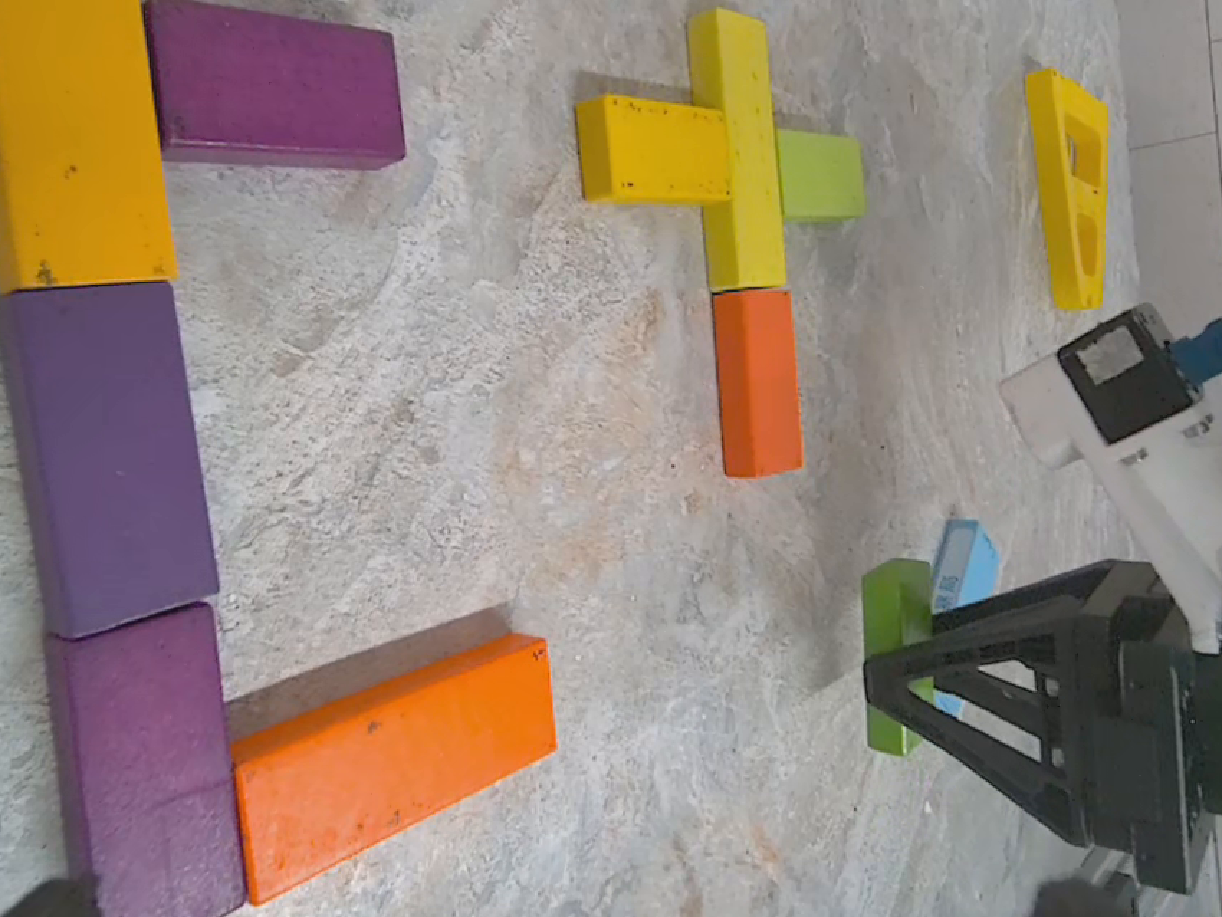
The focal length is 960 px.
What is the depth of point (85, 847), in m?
0.175
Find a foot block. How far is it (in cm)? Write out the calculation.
Pixel: (373, 762)
Edges: (366, 691), (419, 821)
Size in the image = sqrt((419 - 366)**2 + (821 - 691)**2) = 140 px
Real size ~ 3.2 cm
Depth = focal length * real size / size in the image = 960 * 3.2 / 140 = 21.9 cm
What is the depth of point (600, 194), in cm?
28.8
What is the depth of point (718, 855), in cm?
31.8
